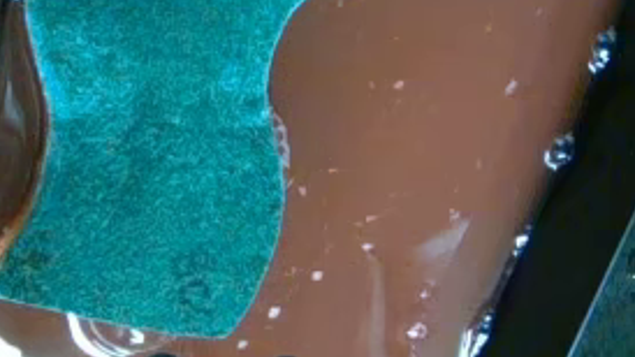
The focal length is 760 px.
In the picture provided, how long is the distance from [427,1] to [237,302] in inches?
3.97

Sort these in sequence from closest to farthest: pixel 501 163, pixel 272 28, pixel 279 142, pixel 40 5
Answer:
pixel 40 5
pixel 272 28
pixel 279 142
pixel 501 163

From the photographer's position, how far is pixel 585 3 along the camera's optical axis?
9.30 inches

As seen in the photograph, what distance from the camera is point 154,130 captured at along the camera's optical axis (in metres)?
0.18

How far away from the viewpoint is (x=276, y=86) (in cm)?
21.3

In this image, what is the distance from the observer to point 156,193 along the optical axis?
7.18 inches

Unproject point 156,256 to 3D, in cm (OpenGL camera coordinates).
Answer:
(-4.1, -1.9, -18.8)

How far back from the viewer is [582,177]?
244mm

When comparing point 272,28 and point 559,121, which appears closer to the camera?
point 272,28

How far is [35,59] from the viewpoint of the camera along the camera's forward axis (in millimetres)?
171

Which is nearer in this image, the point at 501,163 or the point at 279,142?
the point at 279,142

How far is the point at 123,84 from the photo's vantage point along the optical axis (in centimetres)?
17.4

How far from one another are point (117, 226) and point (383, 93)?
0.290 feet

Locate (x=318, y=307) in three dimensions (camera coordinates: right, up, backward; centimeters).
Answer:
(-0.1, -4.1, -24.5)

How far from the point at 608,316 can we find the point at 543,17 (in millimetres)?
123

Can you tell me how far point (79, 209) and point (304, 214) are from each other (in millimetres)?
74

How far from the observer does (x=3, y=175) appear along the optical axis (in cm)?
18.8

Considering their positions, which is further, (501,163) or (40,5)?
(501,163)

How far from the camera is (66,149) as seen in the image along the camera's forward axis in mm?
178

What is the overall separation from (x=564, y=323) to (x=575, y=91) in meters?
0.07

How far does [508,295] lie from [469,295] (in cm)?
1.3

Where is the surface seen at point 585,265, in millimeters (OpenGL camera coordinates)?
(79, -25, -238)

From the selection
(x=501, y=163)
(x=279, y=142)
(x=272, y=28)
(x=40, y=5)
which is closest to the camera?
(x=40, y=5)
